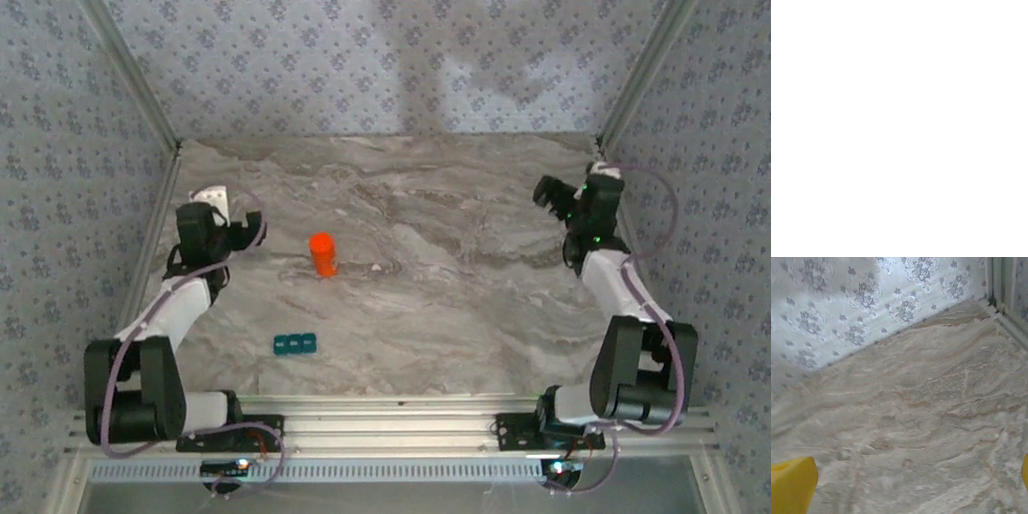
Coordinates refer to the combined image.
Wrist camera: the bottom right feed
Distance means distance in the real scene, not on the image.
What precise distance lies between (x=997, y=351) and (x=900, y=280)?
8.43 inches

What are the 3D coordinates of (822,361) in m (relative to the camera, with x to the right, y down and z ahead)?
(-0.167, -0.052, 0.471)

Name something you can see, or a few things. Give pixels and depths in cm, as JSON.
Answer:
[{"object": "patterned wall", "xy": [826, 316], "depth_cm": 40.1}]

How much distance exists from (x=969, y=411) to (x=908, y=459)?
0.356 ft

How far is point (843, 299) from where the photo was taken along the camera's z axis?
1.262 ft

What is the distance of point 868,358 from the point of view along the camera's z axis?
0.440 meters

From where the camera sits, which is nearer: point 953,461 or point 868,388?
point 953,461

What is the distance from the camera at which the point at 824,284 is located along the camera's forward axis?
361mm

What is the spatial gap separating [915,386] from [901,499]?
0.170 meters

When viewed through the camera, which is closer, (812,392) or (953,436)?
(953,436)

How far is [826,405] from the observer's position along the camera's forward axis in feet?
1.330

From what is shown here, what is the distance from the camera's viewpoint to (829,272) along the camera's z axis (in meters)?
0.349

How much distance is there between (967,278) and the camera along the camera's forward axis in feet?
1.332

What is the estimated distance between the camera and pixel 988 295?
0.433 m

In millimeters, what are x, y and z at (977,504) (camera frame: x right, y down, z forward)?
(87, 134, 226)

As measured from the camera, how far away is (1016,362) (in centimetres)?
30.8

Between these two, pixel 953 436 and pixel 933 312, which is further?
pixel 933 312

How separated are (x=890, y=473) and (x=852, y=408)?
14.0cm
